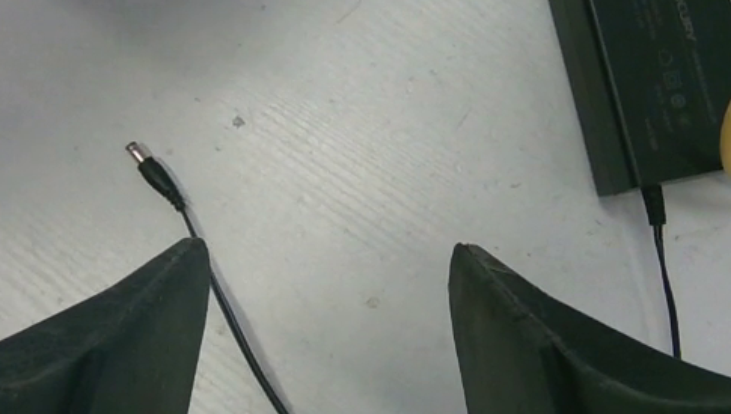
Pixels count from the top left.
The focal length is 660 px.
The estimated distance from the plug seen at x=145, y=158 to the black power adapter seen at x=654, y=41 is 0.207 meters.
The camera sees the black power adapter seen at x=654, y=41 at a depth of 0.249 meters.
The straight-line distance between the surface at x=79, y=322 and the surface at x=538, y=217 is 0.216 meters.
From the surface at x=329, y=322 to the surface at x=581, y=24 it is 0.156 meters.
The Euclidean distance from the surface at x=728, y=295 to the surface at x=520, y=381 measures 0.225 meters.
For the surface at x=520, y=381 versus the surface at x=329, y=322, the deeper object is the surface at x=329, y=322.
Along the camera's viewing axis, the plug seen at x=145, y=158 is 0.268 meters out.
